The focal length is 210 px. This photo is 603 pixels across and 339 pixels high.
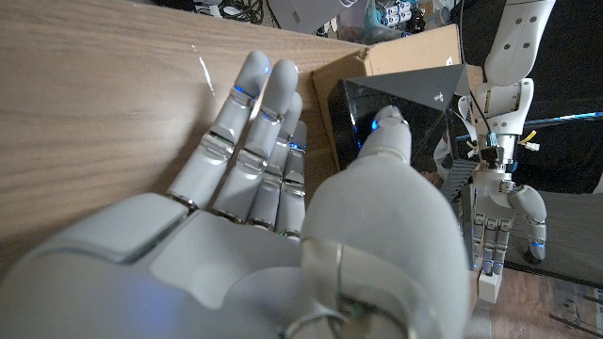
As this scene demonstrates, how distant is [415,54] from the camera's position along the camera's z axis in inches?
8.73

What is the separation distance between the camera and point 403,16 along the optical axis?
1.438 meters

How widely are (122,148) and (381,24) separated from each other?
1.744 meters

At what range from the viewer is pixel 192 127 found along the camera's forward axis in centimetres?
14.5

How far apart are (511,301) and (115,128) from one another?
120.0cm

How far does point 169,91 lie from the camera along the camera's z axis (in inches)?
5.33

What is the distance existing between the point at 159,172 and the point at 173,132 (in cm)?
2.6

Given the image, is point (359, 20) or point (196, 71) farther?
point (359, 20)

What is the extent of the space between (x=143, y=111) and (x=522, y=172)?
55.22 inches

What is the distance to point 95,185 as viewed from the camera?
0.114m

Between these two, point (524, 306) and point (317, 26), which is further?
point (317, 26)

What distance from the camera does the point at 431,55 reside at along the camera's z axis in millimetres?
250

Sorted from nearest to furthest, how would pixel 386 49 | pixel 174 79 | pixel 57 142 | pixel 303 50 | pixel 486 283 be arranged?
pixel 57 142 < pixel 174 79 < pixel 386 49 < pixel 303 50 < pixel 486 283

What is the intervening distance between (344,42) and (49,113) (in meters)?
0.256

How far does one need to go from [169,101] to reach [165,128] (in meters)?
0.017

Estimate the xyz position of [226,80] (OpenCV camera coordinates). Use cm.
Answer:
(-5.4, -6.6, 15.9)

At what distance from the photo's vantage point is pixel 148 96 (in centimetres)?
12.8

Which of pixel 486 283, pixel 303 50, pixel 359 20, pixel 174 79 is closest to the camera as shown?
pixel 174 79

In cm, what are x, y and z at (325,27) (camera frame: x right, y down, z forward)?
(19.3, -92.8, 143.0)

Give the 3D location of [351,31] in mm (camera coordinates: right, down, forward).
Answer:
(385, -933, 1475)

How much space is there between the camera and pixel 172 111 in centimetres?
13.7

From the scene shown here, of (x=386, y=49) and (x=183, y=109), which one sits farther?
(x=386, y=49)

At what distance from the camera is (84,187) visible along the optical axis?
111 millimetres
